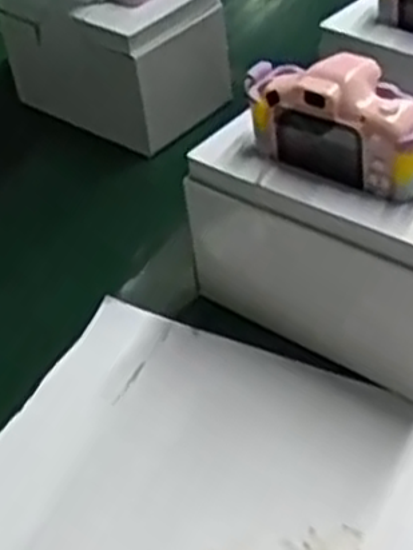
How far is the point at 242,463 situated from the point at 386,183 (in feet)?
0.480

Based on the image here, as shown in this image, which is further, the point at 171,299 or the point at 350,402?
the point at 171,299

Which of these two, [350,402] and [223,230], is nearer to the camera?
[350,402]

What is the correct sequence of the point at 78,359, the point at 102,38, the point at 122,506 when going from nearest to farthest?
the point at 122,506
the point at 78,359
the point at 102,38

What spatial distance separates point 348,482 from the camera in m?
0.438

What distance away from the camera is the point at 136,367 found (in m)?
0.511

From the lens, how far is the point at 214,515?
434 mm

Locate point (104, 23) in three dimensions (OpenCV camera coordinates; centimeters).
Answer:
(-6.7, -16.6, 62.3)

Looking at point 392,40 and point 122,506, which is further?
point 392,40

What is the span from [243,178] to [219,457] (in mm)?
133

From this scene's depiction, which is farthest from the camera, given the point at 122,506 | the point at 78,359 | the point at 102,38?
the point at 102,38

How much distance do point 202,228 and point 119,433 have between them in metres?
0.128

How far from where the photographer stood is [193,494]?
0.448 meters

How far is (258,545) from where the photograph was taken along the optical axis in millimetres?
421

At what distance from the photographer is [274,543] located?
0.421 metres

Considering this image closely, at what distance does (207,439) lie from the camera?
1.541 feet

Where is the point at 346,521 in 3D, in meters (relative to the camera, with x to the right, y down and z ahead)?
(0.061, 0.107, 0.427)

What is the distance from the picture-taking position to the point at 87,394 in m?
0.491

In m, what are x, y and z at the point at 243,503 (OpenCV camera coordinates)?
(0.017, 0.102, 0.437)

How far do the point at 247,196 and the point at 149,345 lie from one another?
0.107 m

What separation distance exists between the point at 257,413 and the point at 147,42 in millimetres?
277

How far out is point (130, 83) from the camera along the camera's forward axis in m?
0.635

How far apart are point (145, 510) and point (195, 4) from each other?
354 mm
